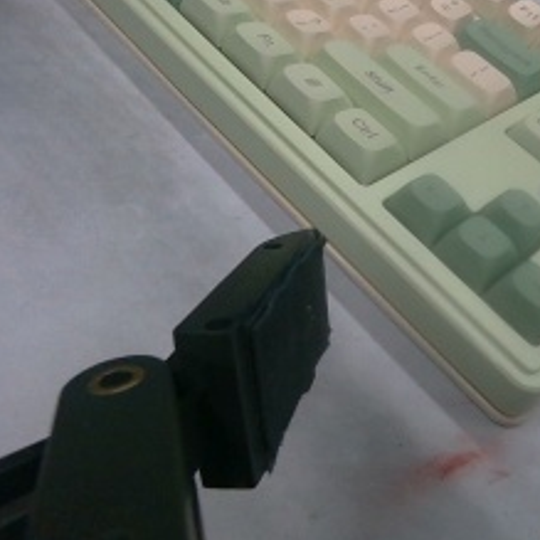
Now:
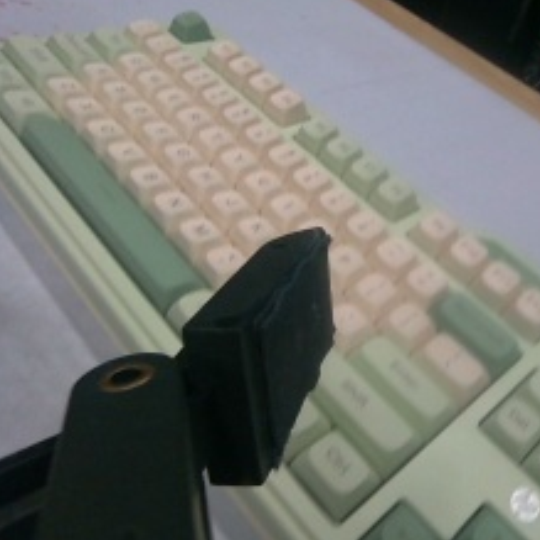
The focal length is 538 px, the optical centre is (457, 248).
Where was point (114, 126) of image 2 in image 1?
out of view
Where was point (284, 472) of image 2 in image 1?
[310, 140]
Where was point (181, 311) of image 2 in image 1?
out of view
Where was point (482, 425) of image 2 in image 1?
[508, 132]
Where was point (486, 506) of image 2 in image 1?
[514, 189]
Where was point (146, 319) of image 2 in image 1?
[159, 8]
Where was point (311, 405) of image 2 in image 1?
[335, 86]
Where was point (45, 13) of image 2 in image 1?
out of view
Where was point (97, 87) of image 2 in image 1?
out of view
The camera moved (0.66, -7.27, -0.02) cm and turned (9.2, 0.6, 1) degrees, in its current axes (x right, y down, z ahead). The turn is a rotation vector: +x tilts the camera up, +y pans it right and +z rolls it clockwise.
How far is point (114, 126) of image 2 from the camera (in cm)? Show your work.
Same point in image 1: out of view, so can't triangulate
Estimated depth ~ 23.8 cm
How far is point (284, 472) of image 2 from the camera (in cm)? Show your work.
Same point in image 1: (310, 140)
Lens distortion: small
With the camera's turn undone = (310, 140) rotated by (-9.2, -0.6, -1) degrees = (306, 230)
Parallax in y = 230 - 472 = -242 px
Pixels from centre = 230 - 248 = -18 px
Depth = (focal length * move down - pixels from centre * move ahead) / parallax = (538 * (-7.27) - (-18) * (-0.02)) / (-242) = (-3911.26 - 0.36) / (-242) = -3911.62 / (-242) = 16.2 cm
